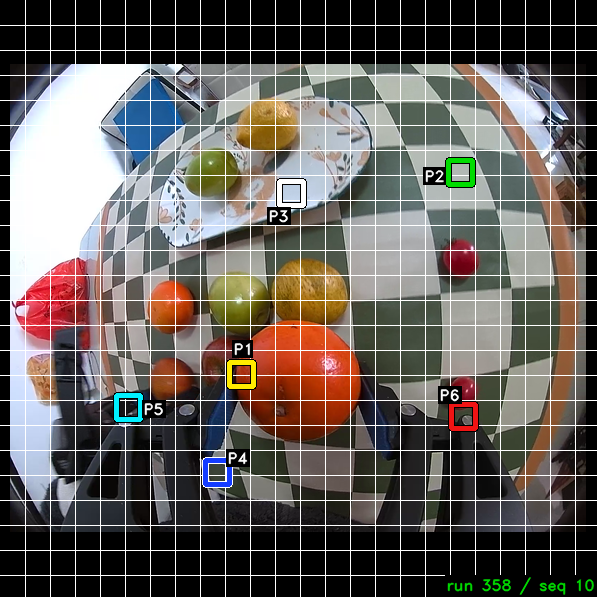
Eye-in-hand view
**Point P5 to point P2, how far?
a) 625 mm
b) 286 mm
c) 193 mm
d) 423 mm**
d) 423 mm

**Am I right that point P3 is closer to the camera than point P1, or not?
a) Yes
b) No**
b) No

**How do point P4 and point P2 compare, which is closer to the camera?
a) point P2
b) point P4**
a) point P2

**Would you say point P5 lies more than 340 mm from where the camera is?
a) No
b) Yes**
a) No

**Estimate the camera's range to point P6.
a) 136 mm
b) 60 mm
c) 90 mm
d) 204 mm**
b) 60 mm

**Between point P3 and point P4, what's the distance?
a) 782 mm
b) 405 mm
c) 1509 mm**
b) 405 mm

